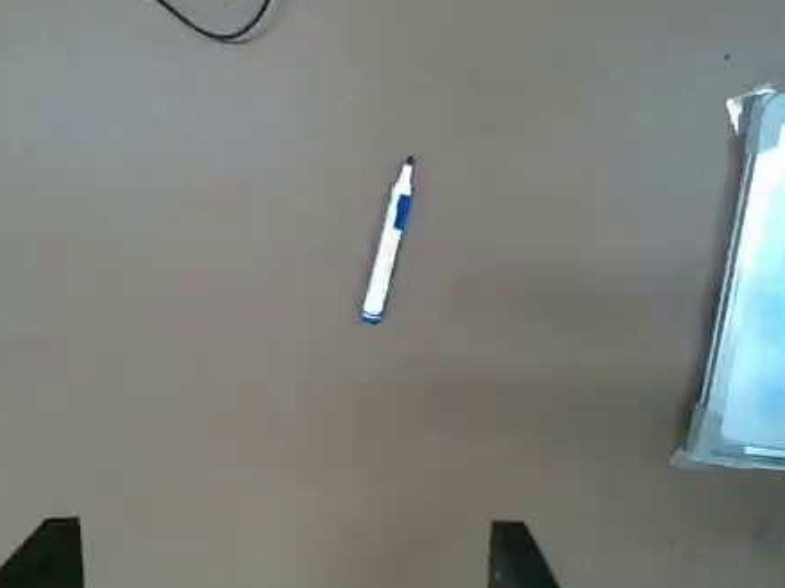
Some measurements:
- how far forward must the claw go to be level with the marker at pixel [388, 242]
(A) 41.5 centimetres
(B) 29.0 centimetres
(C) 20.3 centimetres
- A
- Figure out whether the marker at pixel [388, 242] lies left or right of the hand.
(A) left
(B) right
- B
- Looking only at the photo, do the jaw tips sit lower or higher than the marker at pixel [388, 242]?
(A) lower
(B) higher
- A
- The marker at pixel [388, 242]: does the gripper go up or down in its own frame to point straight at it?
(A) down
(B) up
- B
